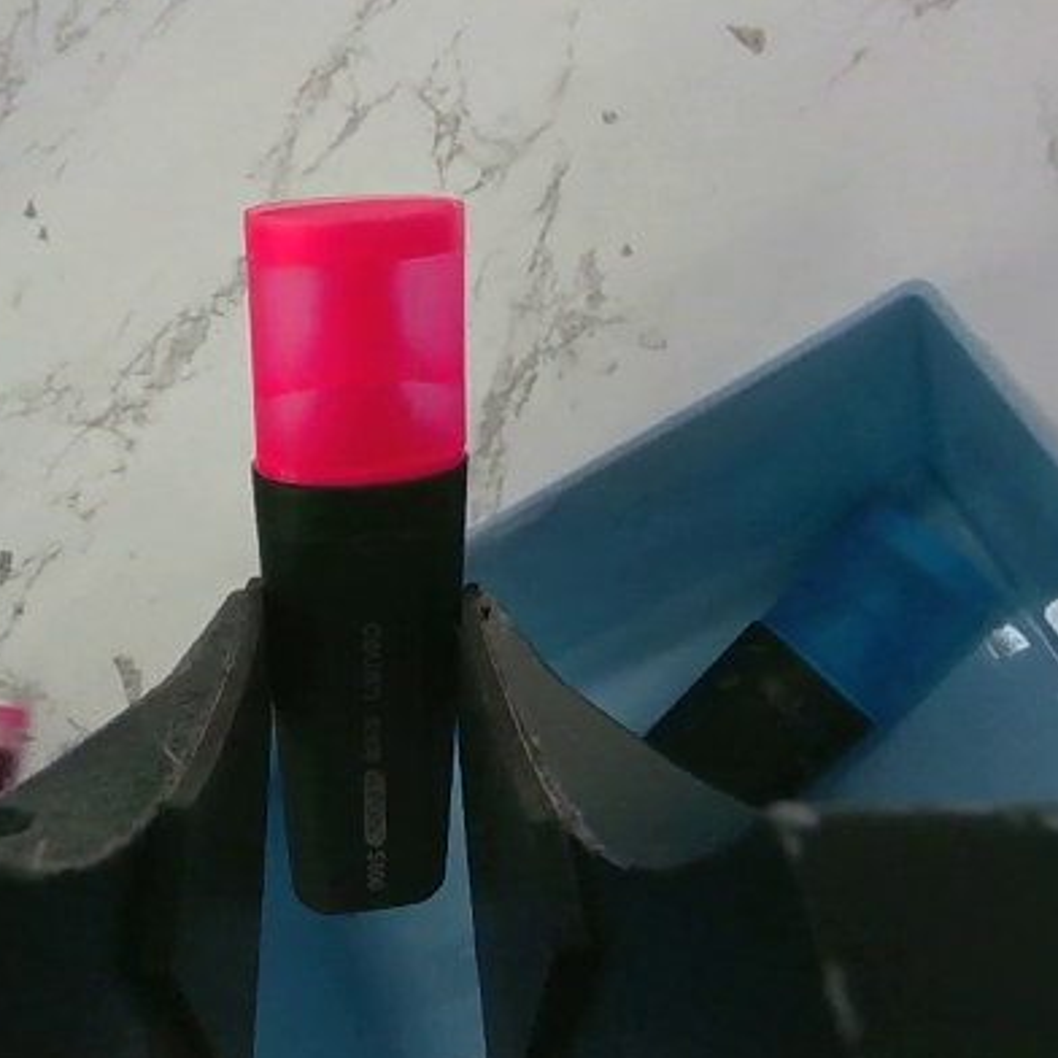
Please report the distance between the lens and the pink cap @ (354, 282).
Around 119 mm

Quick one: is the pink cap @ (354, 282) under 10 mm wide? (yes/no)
No

